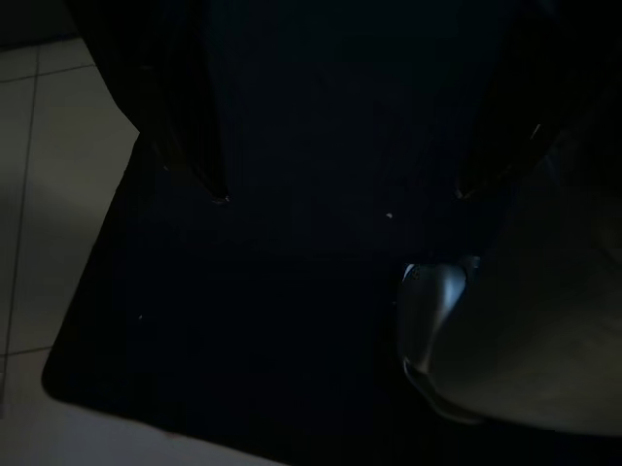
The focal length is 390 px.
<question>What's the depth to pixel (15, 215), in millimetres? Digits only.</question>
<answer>775</answer>
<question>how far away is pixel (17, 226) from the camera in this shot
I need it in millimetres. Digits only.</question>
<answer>764</answer>
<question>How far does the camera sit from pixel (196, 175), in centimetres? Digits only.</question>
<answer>9.2</answer>
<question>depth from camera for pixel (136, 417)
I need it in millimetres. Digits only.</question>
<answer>621</answer>
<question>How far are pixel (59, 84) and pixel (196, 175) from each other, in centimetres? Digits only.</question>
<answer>100.3</answer>
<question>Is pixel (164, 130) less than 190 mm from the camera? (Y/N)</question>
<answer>Y.</answer>
